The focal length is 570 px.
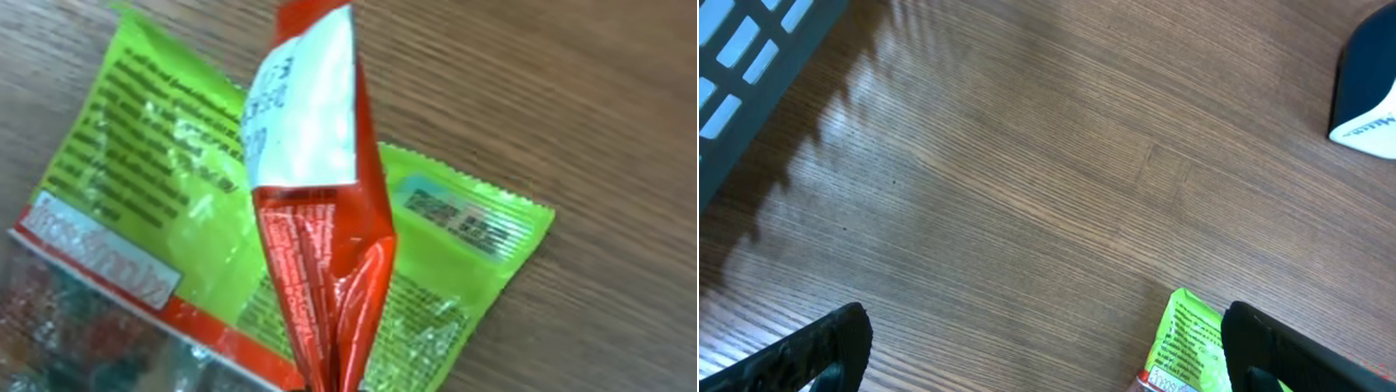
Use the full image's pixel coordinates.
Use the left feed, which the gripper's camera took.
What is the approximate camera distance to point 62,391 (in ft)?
0.49

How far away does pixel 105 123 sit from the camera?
16.1 cm

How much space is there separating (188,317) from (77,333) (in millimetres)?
29

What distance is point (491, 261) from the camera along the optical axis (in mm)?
178

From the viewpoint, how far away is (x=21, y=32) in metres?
0.18

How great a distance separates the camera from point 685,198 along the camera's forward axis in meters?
0.19

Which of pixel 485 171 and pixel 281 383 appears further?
pixel 485 171

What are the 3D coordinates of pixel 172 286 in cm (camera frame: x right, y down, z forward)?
(-5.0, 2.5, 15.8)

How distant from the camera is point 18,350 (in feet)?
0.48

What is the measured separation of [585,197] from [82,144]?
0.514ft

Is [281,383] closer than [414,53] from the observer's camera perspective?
Yes

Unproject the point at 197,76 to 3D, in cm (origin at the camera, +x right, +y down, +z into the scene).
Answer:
(-4.5, -3.6, 16.8)

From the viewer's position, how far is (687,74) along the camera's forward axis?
19.4 cm

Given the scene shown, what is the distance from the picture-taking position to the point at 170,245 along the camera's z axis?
16.0 centimetres

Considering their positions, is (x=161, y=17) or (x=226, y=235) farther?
(x=161, y=17)

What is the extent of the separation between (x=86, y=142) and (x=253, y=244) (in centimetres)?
5.6

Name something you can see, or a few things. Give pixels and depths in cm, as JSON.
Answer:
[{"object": "red packet", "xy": [321, 247], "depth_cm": 9.0}, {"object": "bag", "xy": [155, 300], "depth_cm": 15.6}]

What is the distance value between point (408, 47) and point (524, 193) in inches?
2.39
